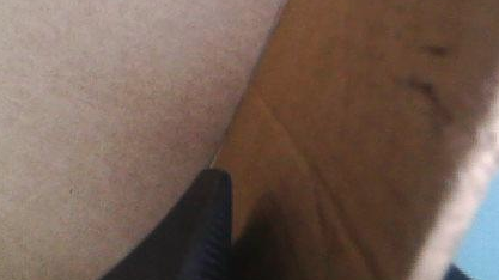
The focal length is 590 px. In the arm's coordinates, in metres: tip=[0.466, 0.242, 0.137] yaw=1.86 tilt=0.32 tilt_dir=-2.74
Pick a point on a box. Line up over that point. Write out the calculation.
Box: pixel (328, 230)
Spot straight below the gripper: (285, 212)
Offset right in the image ≈ 0.007 m
Offset up in the image ≈ 0.009 m (measured parallel to the ground, though from here the point appears below the landing spot)
Image right, in the arm's axes = (cos(yaw), sin(yaw)) = (cos(1.86), sin(1.86)) = (-0.285, 0.958)
Image up, in the arm's axes = (-sin(yaw), cos(yaw)) = (-0.958, -0.285)
Move = offset right * image right + offset up * image up = 0.007 * (-0.285, 0.958) + 0.009 * (-0.958, -0.285) = (-0.011, 0.004) m
Goal = tip + move = (0.466, 0.242) + (-0.011, 0.004) = (0.455, 0.246) m
Distance to move = sqrt((-0.011)^2 + 0.004^2) = 0.012 m
Lined up already (within 0.02 m)? 0.012 < 0.02, so yes
